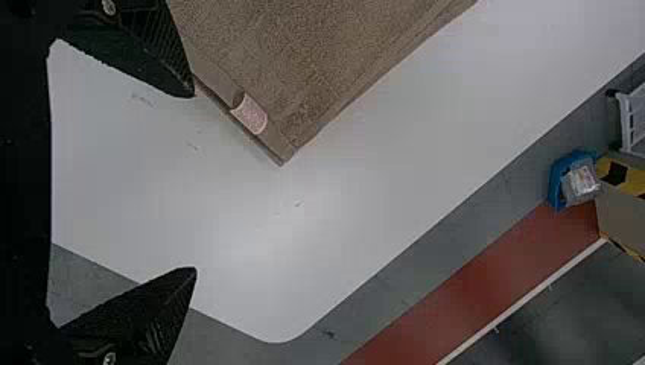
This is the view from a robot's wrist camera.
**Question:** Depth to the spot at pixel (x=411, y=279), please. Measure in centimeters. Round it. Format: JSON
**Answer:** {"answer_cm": 185}

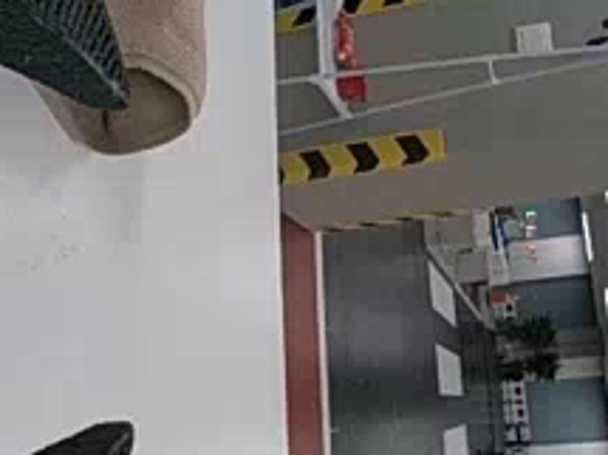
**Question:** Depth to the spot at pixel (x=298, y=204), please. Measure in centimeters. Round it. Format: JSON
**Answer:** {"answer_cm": 276}

